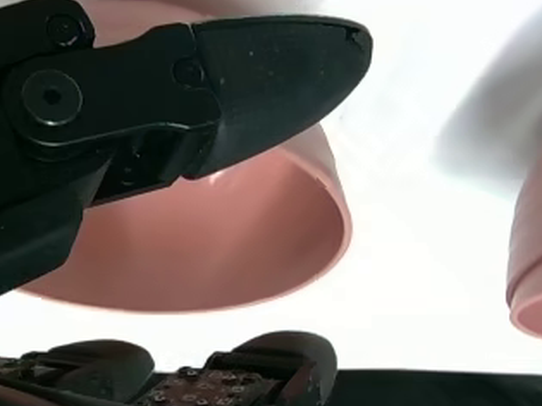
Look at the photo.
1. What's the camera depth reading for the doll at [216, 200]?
No doll in this image.
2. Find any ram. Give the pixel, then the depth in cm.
Not in view.
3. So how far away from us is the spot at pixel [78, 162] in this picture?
8.2 centimetres.
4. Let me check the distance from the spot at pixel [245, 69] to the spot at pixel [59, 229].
3.4 centimetres.
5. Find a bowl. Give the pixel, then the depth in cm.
[224, 226], 26.5 centimetres
